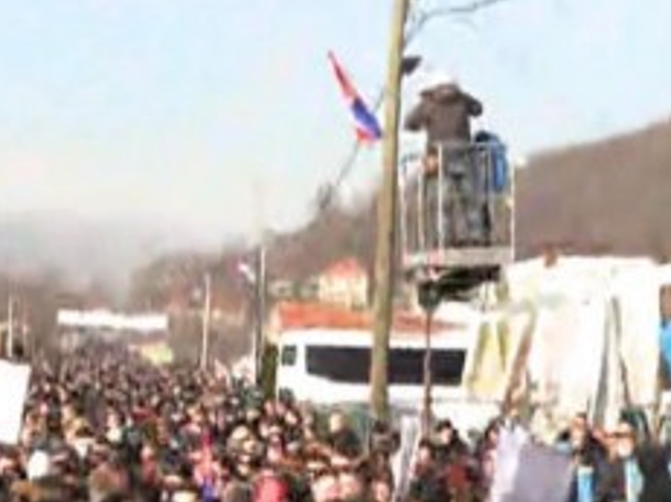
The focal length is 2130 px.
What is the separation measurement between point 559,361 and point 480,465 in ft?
5.94

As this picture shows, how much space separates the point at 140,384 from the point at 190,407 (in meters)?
21.8

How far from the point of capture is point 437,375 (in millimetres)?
47524

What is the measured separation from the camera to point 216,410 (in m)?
35.8

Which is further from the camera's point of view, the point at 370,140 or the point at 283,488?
the point at 370,140

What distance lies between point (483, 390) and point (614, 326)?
441 centimetres

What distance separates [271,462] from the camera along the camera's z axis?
681 inches

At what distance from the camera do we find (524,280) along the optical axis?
23990 mm

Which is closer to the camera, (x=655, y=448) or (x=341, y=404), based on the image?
(x=655, y=448)

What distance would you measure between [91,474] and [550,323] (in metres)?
8.88

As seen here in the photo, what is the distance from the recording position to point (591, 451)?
19068 millimetres

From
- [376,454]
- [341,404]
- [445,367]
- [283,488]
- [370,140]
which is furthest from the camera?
[445,367]

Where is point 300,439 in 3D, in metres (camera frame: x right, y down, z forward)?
(-0.37, 2.01, 22.69)

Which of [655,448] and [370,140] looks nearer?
[655,448]

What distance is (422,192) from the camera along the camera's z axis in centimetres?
2285

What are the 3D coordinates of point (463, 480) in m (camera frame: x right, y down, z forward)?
(0.91, 1.64, 15.24)

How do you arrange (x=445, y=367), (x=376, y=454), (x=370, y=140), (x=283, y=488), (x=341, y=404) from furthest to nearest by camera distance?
(x=445, y=367) > (x=341, y=404) > (x=370, y=140) > (x=376, y=454) > (x=283, y=488)

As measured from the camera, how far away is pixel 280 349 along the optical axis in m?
48.3

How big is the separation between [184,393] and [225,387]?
8.25 m

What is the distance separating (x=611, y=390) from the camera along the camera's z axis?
19.7m

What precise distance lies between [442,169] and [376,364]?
234 centimetres

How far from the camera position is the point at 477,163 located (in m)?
22.7

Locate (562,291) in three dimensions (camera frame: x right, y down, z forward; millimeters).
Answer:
(2252, 408, 21442)
